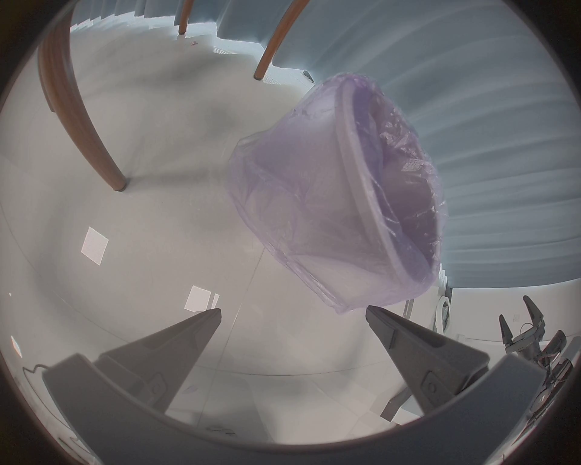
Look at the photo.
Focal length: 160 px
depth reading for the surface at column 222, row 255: 24.7 centimeters
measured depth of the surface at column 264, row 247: 28.9 centimeters
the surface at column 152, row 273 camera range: 18.6 centimeters
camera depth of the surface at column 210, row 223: 24.2 centimeters
